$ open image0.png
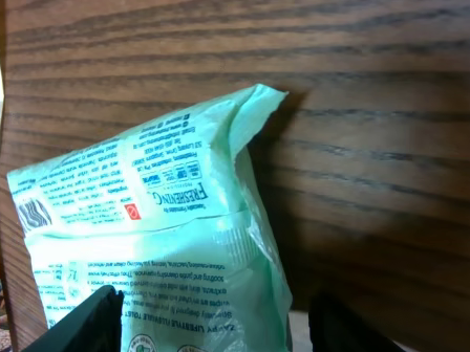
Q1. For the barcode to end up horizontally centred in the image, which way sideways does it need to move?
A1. right

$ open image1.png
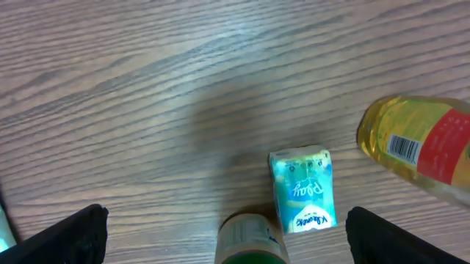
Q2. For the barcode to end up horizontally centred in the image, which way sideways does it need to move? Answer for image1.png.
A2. left

